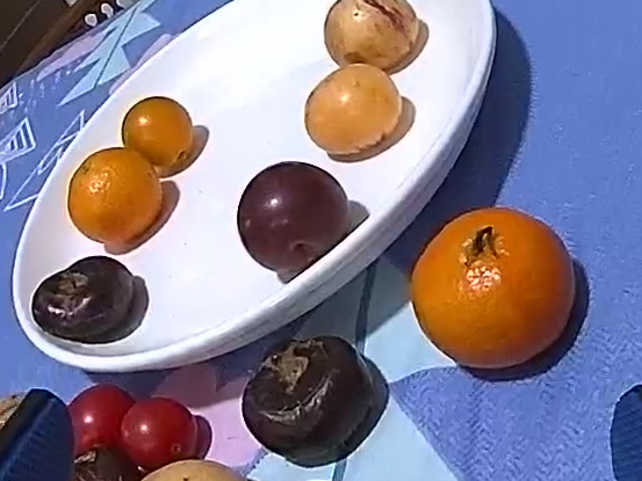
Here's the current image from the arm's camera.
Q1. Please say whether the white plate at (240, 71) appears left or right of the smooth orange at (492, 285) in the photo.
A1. left

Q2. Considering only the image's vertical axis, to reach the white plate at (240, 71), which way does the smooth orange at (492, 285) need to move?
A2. up

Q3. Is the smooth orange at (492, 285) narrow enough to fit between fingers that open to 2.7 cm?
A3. no

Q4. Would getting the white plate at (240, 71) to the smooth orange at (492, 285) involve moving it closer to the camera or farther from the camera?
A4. closer

